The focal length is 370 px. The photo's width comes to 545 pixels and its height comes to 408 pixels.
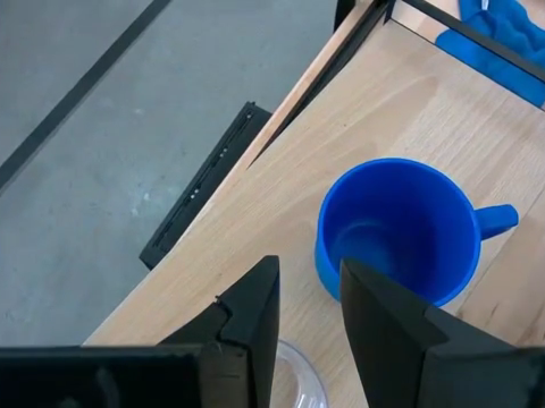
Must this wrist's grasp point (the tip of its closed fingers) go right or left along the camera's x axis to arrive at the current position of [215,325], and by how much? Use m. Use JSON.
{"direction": "left", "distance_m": 0.021}

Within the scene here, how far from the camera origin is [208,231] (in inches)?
13.03

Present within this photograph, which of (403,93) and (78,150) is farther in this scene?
(78,150)

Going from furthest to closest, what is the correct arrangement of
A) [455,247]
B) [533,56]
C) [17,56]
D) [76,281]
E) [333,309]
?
[17,56] → [76,281] → [533,56] → [333,309] → [455,247]

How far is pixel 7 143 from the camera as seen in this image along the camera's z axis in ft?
4.611

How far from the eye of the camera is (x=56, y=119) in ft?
4.658

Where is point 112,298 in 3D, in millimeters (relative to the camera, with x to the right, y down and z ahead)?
(-504, 300, 1160)

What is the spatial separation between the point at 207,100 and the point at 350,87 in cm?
109.8

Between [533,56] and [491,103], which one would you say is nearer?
[491,103]

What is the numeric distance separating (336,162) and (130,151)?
1.161 m

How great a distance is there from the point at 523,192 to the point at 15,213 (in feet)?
4.908

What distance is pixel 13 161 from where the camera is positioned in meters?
1.373

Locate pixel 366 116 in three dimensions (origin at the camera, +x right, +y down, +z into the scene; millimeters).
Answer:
(91, -85, 357)

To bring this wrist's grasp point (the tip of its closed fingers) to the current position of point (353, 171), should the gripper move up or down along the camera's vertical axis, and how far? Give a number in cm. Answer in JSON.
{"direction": "up", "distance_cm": 3.8}

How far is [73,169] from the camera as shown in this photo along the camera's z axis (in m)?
1.337

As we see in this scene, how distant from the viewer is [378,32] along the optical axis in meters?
0.388

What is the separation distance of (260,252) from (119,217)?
106.2 cm

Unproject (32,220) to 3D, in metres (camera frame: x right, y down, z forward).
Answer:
(-0.837, 0.058, 1.281)

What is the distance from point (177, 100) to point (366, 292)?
4.690ft

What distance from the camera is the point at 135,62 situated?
1.481m

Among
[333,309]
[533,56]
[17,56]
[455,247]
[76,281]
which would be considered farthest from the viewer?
[17,56]

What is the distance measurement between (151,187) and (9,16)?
114.6 cm

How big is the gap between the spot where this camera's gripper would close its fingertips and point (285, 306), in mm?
206

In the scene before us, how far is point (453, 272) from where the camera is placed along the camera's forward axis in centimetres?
20.9

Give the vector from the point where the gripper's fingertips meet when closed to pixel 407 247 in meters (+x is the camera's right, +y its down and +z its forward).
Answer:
(0.089, 0.012, 0.162)

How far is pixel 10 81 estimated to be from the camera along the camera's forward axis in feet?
4.956

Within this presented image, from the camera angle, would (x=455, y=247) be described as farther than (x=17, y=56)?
No
